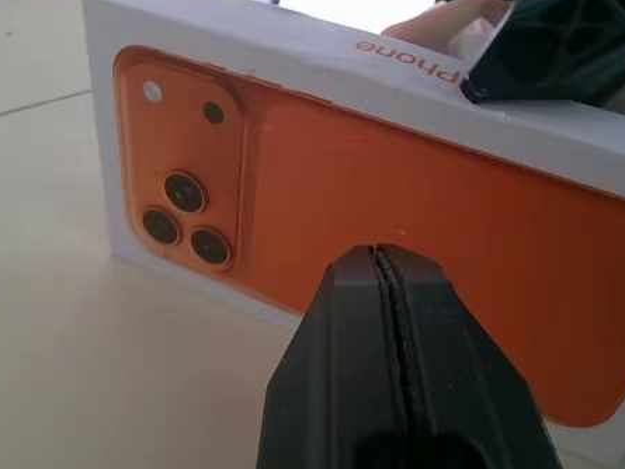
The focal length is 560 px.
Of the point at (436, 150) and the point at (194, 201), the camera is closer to the point at (436, 150).
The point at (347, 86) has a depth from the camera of 5.2 inches.
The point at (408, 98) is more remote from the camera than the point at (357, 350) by 2.5 inches.
